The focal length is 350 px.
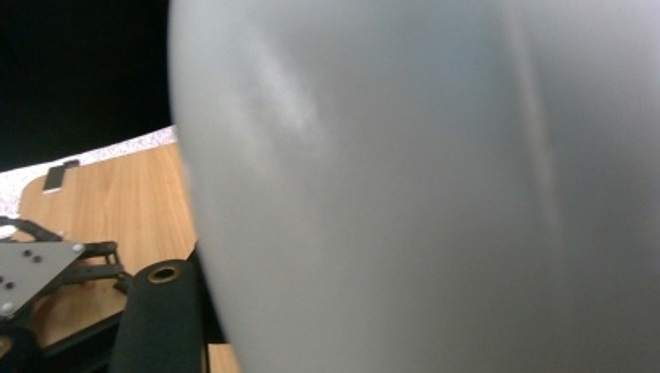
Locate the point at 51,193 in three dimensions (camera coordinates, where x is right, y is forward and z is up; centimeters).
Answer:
(-35.8, 45.1, -0.9)

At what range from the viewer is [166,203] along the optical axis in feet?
1.448

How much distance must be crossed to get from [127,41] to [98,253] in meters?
0.976

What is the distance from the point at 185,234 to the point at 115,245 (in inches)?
3.35

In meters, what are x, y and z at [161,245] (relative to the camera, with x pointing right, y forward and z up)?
(-0.190, 0.398, -0.067)

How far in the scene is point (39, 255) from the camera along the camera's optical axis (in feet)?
0.804

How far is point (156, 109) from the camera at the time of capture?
122.4cm

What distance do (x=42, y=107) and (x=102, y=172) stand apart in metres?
0.822

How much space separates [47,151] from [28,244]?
1145 mm

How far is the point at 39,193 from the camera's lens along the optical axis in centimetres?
45.1

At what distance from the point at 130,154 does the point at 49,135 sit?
2.802ft

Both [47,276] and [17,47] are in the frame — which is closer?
[47,276]

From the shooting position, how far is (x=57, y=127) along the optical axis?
1102 millimetres

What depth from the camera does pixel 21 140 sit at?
3.531 ft

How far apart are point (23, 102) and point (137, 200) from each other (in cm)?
89.7

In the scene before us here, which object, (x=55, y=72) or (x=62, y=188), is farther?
(x=55, y=72)

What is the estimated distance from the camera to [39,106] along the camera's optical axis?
41.02 inches

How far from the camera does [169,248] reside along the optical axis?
1.293 ft

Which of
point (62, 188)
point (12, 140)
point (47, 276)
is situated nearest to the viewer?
point (47, 276)

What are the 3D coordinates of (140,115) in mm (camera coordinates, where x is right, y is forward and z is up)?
(-651, 1208, 243)

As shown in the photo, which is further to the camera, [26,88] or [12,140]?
[12,140]

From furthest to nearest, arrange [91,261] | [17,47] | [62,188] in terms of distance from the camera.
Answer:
[17,47] > [62,188] > [91,261]

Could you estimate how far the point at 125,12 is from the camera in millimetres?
999
